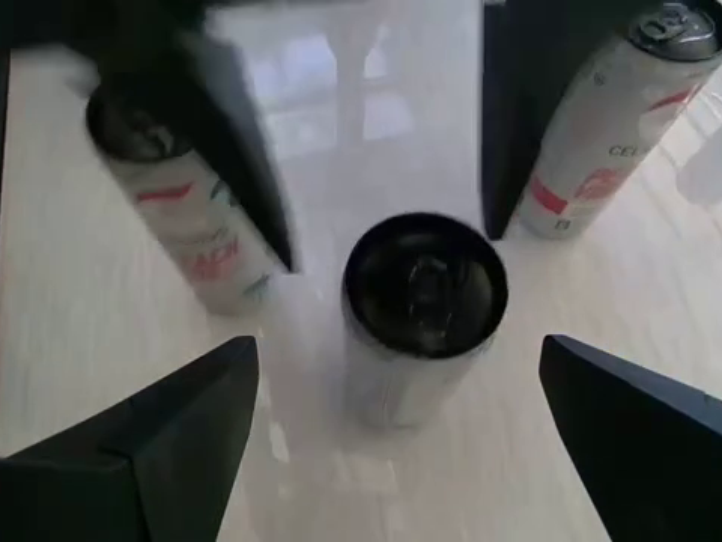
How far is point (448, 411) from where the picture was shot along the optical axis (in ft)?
0.978

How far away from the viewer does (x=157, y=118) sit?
0.413 feet

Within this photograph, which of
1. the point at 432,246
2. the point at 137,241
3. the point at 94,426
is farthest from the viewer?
the point at 137,241

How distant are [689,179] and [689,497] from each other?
1.286ft

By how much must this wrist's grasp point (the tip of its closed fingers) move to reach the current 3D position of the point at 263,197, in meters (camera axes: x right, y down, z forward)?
(-0.039, -0.041, 0.037)

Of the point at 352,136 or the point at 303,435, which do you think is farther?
the point at 352,136

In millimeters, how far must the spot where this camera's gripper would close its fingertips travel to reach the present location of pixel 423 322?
58

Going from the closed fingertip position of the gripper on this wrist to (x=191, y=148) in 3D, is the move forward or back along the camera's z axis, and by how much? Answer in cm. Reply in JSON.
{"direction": "forward", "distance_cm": 2.7}

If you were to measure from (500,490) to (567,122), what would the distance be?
0.212 metres

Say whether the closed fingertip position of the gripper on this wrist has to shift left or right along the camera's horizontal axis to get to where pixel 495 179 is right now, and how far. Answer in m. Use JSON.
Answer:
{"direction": "right", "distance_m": 0.031}

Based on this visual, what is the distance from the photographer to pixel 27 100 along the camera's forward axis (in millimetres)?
408

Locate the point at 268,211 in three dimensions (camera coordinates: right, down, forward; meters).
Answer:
(-0.028, -0.018, 0.149)

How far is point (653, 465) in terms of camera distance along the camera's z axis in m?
0.072

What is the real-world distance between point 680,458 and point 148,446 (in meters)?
0.071

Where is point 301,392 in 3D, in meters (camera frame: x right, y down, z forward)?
(-0.037, 0.075, 0.302)

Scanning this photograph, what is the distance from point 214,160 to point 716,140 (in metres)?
0.428

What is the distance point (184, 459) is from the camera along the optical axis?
0.071 m

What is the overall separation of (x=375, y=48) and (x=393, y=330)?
0.353 meters

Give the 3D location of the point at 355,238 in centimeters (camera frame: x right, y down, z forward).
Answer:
(-0.4, -2.3, 35.0)

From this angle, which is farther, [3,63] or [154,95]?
[3,63]

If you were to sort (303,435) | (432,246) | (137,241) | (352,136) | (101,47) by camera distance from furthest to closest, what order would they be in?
(352,136) → (137,241) → (303,435) → (432,246) → (101,47)

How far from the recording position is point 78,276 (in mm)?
336

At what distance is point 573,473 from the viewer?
0.928 feet

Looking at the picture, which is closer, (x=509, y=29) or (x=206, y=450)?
(x=206, y=450)

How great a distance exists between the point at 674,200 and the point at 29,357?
0.469 m

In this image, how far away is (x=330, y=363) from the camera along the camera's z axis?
310mm

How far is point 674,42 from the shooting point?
0.718 ft
